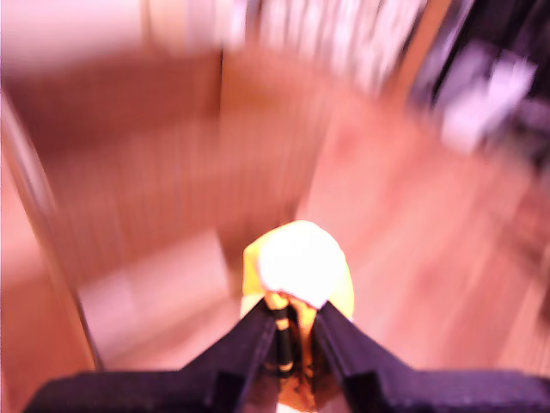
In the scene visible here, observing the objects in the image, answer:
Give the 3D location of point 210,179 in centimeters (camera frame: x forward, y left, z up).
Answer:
(19.8, 3.4, 1.6)

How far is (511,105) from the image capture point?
1473 millimetres

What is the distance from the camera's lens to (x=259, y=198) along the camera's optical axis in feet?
0.771

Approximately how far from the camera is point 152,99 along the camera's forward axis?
270mm

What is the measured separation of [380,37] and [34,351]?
609 millimetres

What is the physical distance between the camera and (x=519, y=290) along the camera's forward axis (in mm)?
382

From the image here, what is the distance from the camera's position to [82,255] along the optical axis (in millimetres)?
181

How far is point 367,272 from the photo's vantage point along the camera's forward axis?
367 millimetres

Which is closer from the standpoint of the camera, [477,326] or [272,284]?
[272,284]

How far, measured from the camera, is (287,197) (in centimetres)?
25.4

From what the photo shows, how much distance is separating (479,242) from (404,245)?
0.298 feet

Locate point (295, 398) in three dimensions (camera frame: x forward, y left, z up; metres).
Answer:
(0.112, -0.005, -0.054)

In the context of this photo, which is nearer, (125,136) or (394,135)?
(125,136)

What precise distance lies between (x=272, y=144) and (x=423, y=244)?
0.259 metres

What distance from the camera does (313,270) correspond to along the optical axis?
0.106m

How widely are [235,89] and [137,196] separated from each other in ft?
0.435

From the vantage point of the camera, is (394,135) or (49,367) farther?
(394,135)

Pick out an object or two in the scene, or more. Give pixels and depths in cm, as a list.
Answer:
- blurred brown tower (129, 172): 16.6 cm
- footbag (297, 262): 10.6 cm
